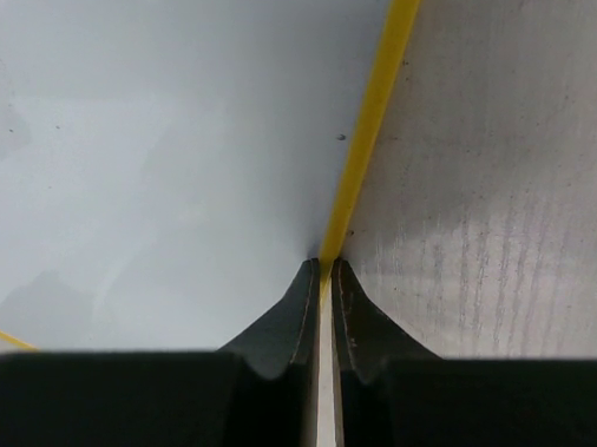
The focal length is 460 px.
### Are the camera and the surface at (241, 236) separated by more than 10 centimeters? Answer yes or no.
yes

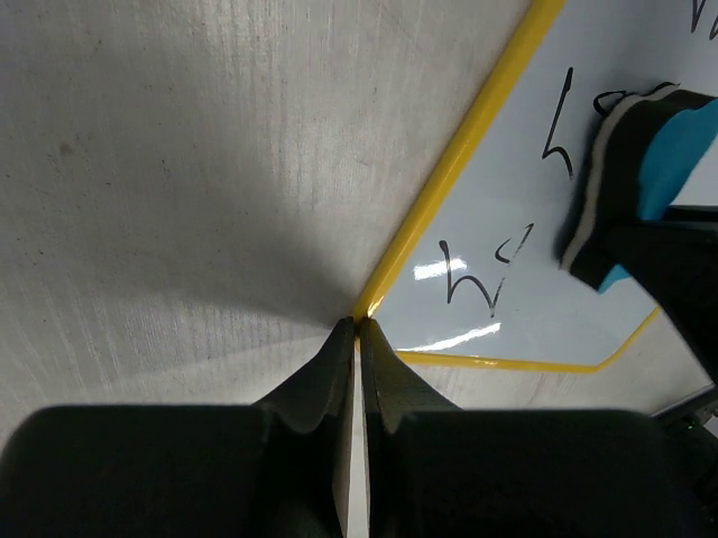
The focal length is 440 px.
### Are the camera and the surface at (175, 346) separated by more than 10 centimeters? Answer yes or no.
yes

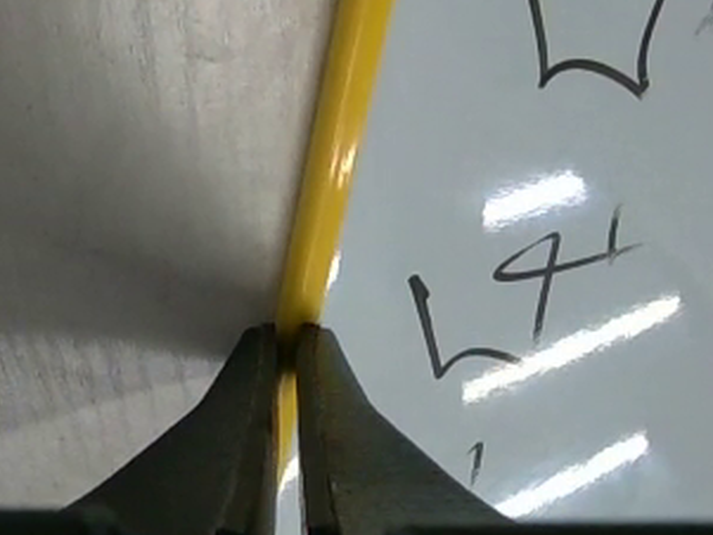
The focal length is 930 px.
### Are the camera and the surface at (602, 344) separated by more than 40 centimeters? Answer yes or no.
no

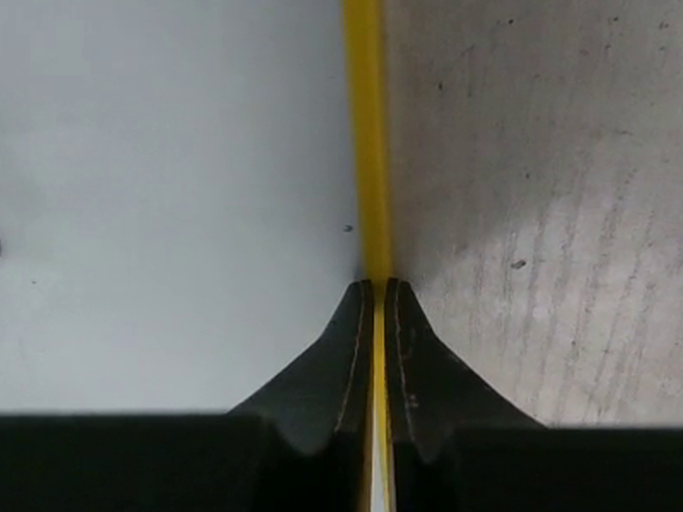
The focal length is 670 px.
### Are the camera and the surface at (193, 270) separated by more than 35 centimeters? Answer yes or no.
no

